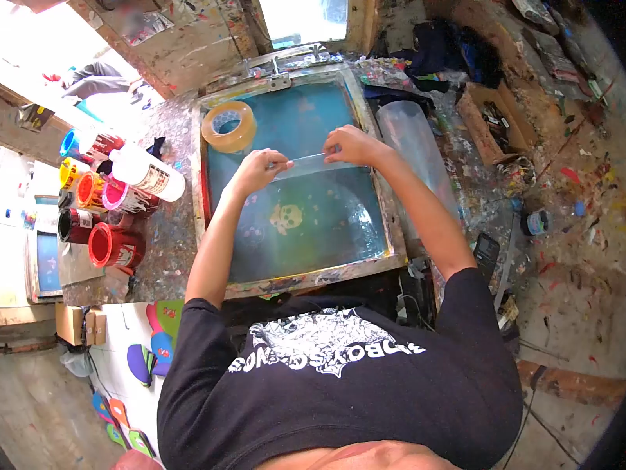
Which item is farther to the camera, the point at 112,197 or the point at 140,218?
the point at 140,218

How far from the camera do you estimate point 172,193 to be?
0.55 m

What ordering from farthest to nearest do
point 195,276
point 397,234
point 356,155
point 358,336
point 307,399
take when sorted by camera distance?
point 397,234 > point 356,155 > point 195,276 > point 358,336 > point 307,399

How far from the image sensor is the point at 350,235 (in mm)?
529

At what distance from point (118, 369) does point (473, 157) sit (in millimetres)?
2137

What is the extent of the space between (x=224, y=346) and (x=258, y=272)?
24.7 centimetres

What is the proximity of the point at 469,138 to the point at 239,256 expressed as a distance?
0.70m

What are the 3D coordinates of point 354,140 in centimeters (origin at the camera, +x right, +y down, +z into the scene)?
(8.0, -17.6, 42.4)

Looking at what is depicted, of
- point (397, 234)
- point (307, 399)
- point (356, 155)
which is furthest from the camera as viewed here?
point (397, 234)

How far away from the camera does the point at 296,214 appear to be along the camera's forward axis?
0.54 m

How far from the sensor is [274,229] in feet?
1.75

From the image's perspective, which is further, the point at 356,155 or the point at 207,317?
the point at 356,155

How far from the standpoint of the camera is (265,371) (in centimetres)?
23.7

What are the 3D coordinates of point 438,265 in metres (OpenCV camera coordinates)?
(0.216, 0.052, 0.371)

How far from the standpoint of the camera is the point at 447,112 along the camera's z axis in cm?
54.2

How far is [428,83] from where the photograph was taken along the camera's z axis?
559mm

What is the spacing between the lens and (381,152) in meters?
0.41

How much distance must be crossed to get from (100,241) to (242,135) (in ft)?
1.47

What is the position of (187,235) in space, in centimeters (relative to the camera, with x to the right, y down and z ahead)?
(-31.7, 0.0, 55.0)

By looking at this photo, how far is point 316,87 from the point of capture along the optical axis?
57.3 cm

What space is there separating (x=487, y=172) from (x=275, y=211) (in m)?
0.58

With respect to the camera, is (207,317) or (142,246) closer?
(207,317)

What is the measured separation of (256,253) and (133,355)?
1316mm
